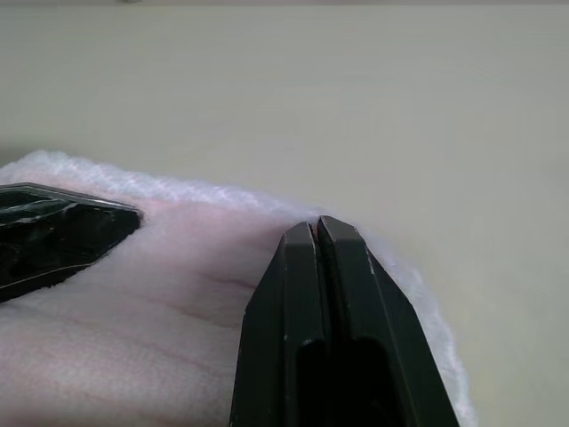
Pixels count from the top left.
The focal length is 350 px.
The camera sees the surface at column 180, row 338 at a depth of 8.5 centimetres.
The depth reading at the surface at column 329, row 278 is 6.9 centimetres.
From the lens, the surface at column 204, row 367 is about 7.9 centimetres away.
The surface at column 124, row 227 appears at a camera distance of 10.6 centimetres.
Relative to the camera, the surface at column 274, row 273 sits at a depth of 7.2 centimetres.
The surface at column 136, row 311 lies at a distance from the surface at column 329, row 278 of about 5.3 centimetres.
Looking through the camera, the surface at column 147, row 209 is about 11.0 centimetres away.
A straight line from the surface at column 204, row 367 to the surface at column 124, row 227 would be 5.1 centimetres long.
